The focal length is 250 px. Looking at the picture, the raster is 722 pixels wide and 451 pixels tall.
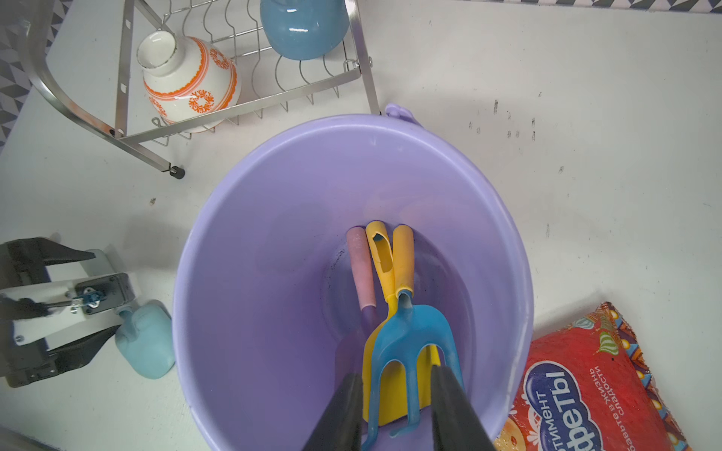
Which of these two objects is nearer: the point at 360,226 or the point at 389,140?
the point at 389,140

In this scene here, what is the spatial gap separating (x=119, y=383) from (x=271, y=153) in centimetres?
38.8

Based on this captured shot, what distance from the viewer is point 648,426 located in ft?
0.765

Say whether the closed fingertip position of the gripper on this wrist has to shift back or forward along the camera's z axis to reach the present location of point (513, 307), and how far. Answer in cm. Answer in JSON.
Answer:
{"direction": "forward", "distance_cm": 4.2}

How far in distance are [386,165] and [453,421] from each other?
0.150 m

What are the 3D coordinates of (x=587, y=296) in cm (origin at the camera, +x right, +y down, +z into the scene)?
(23.7, 6.3, 29.0)

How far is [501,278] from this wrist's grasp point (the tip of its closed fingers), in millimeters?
94

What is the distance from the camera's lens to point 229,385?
158 millimetres

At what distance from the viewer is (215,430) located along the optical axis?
136mm

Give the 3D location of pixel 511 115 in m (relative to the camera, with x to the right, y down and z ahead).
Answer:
(0.176, -0.153, 0.341)

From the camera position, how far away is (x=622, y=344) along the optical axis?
258mm

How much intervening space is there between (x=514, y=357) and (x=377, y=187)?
142mm

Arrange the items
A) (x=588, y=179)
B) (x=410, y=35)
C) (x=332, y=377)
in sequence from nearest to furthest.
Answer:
(x=332, y=377)
(x=588, y=179)
(x=410, y=35)

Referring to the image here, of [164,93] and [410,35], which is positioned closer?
[164,93]

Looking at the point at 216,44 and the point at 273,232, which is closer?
the point at 273,232

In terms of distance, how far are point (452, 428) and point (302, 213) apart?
0.182 m

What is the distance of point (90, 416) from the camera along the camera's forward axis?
1.054 feet

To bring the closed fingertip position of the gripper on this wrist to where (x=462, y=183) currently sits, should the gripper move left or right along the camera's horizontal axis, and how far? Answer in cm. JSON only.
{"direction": "right", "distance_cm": 5.0}

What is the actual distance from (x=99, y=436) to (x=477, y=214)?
0.508 meters

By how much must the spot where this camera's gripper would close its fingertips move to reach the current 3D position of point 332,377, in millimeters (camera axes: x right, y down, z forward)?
(-46, 70, 137)

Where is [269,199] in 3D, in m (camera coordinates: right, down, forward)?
(-0.081, -0.025, 0.183)

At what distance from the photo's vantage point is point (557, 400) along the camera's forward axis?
0.787 ft

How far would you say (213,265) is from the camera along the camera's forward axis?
0.538ft

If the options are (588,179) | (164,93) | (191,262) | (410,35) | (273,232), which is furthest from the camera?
(410,35)

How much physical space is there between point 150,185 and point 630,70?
0.694m

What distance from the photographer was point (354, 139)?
16.6 cm

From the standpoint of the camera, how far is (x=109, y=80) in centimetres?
41.9
